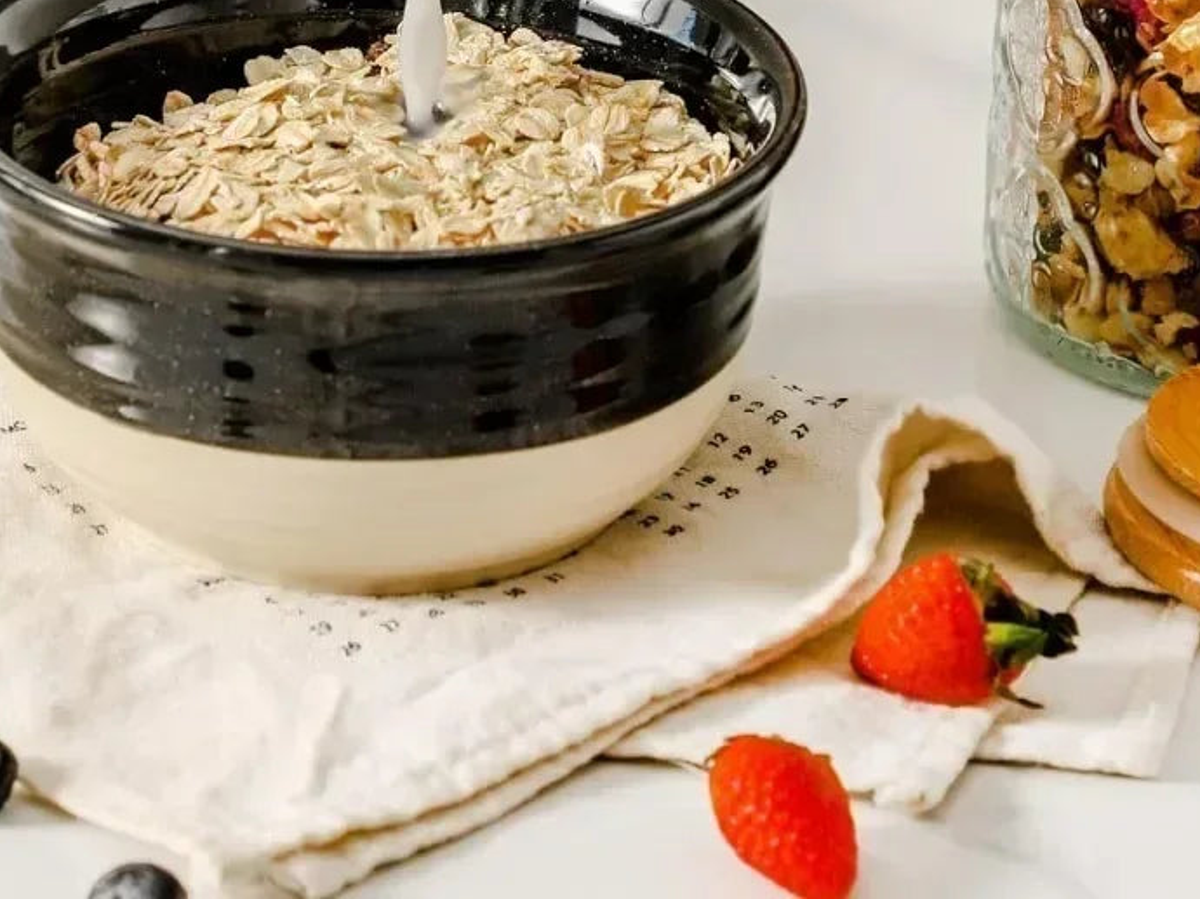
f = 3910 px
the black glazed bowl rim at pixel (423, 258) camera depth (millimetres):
667
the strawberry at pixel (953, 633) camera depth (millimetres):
667
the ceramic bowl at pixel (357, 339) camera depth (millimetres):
673
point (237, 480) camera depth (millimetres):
685
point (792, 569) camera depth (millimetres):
713
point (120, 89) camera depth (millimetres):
787
